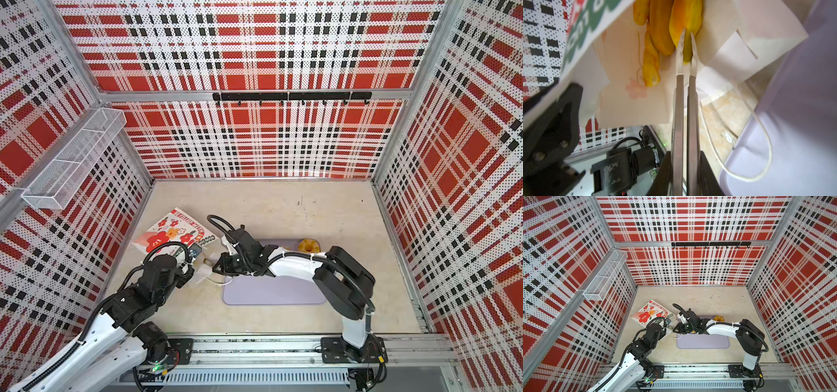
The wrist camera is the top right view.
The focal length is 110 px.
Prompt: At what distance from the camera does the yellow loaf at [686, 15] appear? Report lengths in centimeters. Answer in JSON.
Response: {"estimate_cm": 14}

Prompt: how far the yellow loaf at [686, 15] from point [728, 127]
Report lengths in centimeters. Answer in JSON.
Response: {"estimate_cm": 16}

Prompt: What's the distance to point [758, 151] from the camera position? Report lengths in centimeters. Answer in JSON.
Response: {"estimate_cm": 13}

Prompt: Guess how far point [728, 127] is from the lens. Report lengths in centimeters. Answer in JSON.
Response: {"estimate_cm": 17}

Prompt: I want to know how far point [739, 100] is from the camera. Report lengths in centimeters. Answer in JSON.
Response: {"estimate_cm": 15}

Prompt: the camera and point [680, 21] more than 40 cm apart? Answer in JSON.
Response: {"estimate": false}

